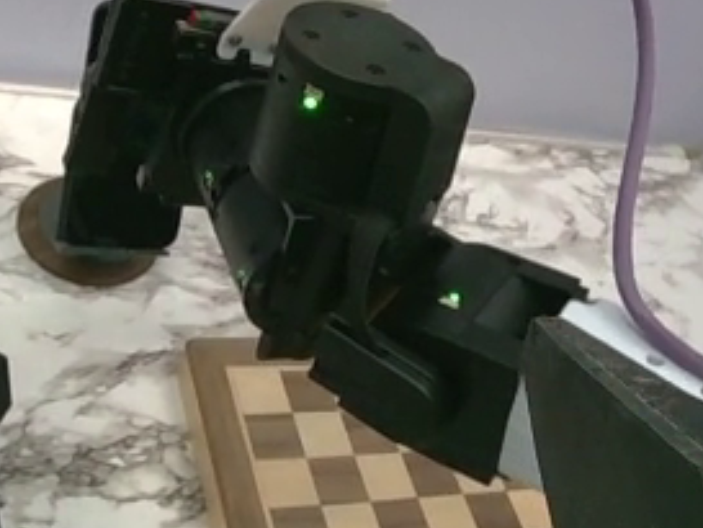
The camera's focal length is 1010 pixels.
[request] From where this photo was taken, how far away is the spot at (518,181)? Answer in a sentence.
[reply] Its depth is about 34.9 in.
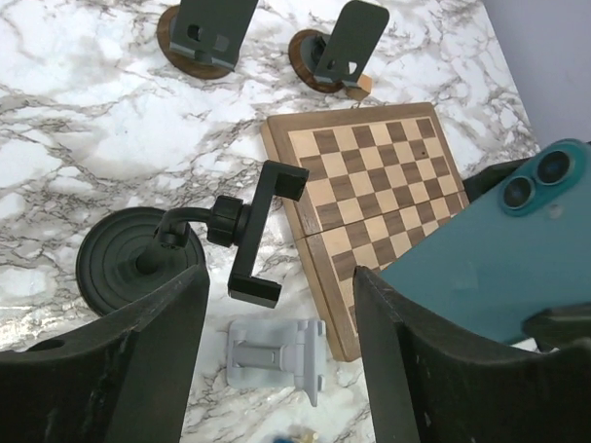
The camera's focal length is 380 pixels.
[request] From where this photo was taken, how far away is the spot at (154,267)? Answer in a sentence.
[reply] Its depth is about 13.3 in.
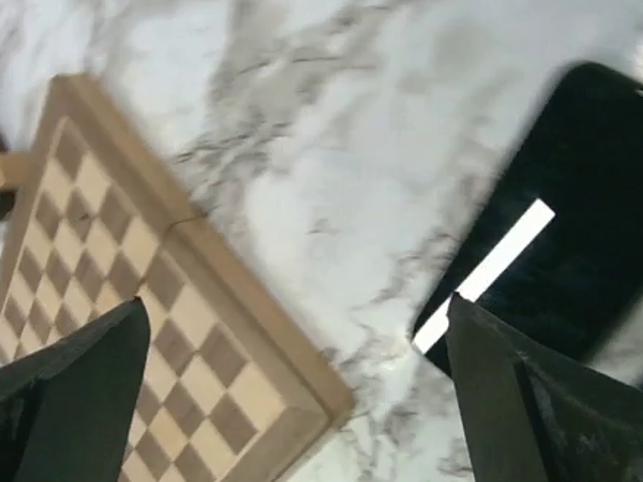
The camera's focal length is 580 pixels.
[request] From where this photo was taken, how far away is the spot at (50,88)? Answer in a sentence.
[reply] Its depth is about 15.1 in.
